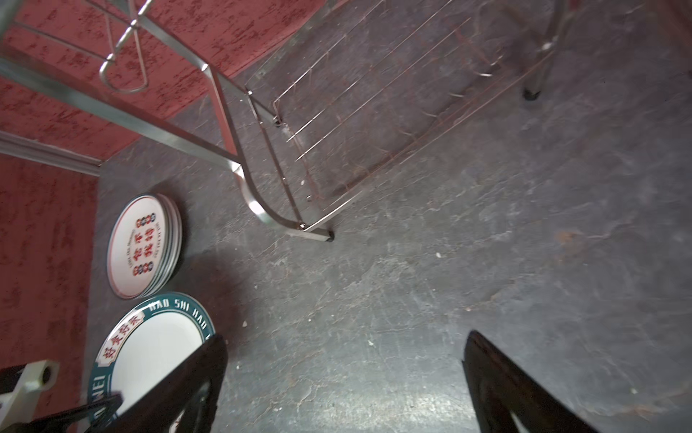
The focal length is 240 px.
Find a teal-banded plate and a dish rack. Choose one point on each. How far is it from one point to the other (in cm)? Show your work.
Teal-banded plate: at (167, 327), depth: about 35.6 cm
Dish rack: at (400, 78), depth: about 36.8 cm
Offset across the image: about 49.0 cm
Depth offset = 36.8 - 35.6 = 1.2 cm
Total distance = sqrt(offset across the image^2 + depth offset^2) = sqrt(49.0^2 + 1.2^2) = 49.0 cm
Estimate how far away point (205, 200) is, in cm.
49.9
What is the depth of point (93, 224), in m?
0.697
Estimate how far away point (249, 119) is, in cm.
48.8
